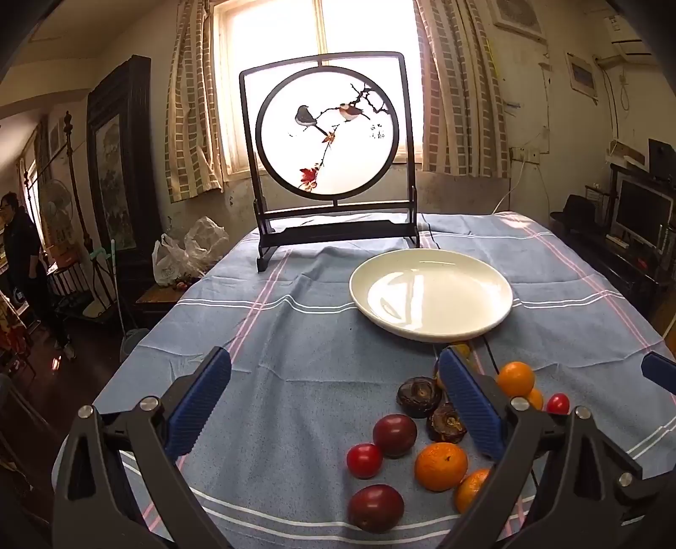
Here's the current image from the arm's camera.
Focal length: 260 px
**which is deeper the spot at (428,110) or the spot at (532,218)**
the spot at (532,218)

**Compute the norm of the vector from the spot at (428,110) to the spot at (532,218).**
803 millimetres

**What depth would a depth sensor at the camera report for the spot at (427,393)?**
224 millimetres

